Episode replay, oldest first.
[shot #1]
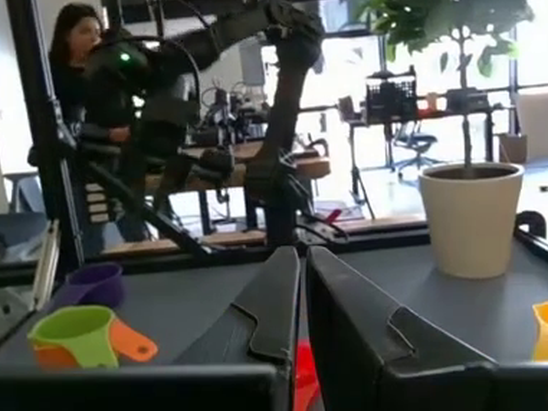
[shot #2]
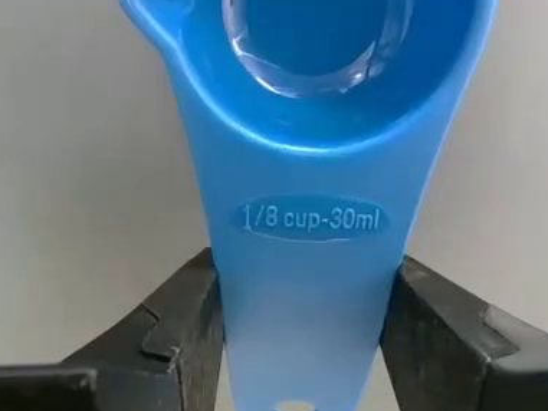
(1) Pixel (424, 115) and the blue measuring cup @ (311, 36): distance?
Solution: Around 36 millimeters.
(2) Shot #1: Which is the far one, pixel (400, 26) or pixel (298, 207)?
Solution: Pixel (298, 207).
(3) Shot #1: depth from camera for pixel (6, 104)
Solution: Around 3482 millimeters.
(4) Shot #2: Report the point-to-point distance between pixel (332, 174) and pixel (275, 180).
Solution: Around 10 millimeters.
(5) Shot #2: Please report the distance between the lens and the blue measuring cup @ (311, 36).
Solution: Around 97 millimeters.
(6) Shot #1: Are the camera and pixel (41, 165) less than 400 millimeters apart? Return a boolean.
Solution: False
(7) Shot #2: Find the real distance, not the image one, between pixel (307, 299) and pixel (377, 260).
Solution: Around 17 millimeters.
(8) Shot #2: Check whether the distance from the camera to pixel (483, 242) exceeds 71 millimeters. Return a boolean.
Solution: True
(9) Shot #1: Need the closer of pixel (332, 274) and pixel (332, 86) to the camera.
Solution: Pixel (332, 274).
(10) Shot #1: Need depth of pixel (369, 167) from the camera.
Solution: Around 4158 millimeters.
